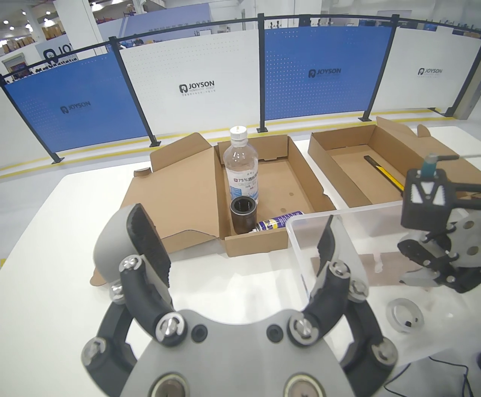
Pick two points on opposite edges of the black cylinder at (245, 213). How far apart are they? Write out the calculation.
True size ≈ 4.8 cm
Opposite edges: (231, 216), (256, 212)
Apparent size = sqrt((256 - 231)^2 + (216 - 212)^2) = 25 px
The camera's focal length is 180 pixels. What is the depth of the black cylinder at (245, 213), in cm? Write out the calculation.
Depth = focal length * true size / apparent size = 180 * 4.8 / 25 = 34.6 cm
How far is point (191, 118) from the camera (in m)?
2.279
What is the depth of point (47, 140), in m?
2.262
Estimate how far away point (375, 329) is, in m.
0.070
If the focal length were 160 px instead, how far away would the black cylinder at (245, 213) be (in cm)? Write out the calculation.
Depth = focal length * true size / apparent size = 160 * 4.8 / 25 = 30.7 cm
